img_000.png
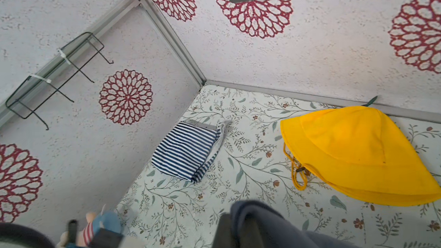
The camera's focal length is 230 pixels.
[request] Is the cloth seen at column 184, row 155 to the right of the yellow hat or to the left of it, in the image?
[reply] Left.
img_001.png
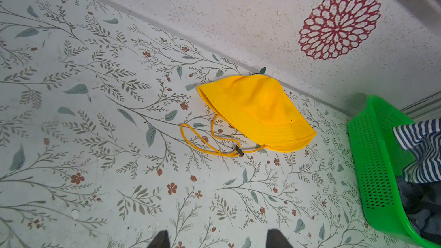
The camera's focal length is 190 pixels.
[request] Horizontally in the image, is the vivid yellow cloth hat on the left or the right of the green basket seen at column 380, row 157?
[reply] Left.
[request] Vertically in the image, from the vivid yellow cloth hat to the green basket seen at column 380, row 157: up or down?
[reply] Down.
